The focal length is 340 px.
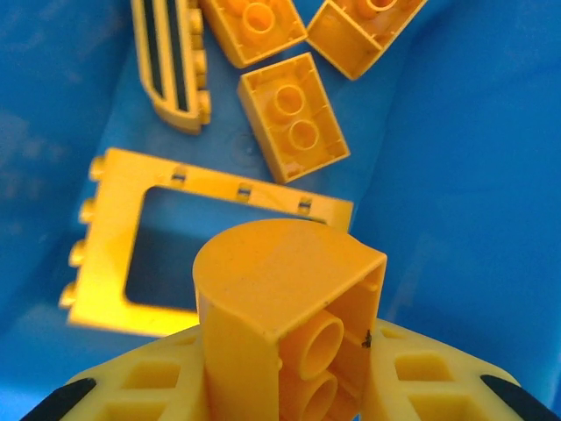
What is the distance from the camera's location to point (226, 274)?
67 millimetres

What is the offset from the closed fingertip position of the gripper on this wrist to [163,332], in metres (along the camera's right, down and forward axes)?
(-0.044, 0.009, 0.031)

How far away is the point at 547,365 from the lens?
76mm

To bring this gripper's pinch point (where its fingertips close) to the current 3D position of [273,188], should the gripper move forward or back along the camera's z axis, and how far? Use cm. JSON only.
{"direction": "forward", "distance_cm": 4.0}

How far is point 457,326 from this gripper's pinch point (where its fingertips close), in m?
0.051

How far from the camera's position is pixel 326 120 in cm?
15.3

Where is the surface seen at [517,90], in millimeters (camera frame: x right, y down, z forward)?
(74, -37, 106)

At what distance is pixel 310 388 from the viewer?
0.070 metres

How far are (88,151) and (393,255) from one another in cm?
13.2

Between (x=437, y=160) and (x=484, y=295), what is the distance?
5.6 cm

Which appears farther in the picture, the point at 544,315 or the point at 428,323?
the point at 428,323

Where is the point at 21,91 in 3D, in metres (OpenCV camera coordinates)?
(-0.076, -0.035, 0.099)

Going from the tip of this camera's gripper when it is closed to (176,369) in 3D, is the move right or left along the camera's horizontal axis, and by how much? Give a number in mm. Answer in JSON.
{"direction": "left", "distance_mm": 23}

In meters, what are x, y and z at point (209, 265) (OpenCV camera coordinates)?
(-0.015, 0.011, 0.071)

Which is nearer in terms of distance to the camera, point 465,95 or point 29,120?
point 29,120

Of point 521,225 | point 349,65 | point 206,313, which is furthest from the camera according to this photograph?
point 349,65

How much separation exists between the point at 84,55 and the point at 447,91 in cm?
14.0

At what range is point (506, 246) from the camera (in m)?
0.094

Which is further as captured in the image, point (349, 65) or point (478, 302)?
point (349, 65)

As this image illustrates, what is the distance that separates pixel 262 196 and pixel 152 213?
0.052 m

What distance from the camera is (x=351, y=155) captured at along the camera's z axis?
174 millimetres

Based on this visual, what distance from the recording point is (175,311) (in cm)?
12.7

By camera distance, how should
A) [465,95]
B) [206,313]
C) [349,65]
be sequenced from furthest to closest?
[349,65] > [465,95] > [206,313]

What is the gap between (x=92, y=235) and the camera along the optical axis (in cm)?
11.9

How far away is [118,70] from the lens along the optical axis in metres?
0.146

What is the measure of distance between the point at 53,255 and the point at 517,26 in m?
0.191
